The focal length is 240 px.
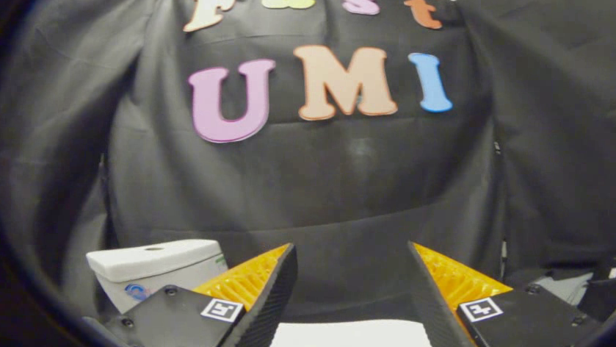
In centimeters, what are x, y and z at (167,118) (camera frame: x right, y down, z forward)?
(-47.8, -18.9, 68.5)

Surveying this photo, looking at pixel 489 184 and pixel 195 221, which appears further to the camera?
pixel 489 184

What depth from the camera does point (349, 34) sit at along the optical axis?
28.81 inches

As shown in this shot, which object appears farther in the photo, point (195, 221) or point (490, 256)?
point (490, 256)

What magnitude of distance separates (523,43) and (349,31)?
80.7 cm

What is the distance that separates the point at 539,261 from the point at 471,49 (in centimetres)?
130.3

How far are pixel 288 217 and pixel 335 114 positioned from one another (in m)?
0.390

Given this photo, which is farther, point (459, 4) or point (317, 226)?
point (459, 4)

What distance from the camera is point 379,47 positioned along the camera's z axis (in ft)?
2.459

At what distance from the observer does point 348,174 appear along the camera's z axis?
2.401 feet

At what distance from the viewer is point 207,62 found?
27.46 inches

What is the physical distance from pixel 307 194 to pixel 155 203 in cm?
50.4

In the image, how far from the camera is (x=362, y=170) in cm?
73.7

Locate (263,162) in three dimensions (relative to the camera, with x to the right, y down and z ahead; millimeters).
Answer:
(-134, -37, 707)

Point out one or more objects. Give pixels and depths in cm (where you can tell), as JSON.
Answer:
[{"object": "black cloth wall", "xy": [359, 189], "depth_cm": 73.8}, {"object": "white tank", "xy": [158, 265]}]

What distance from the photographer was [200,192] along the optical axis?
0.685 m

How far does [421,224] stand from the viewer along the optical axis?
76.9 centimetres

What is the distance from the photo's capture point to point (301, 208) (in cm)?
71.7
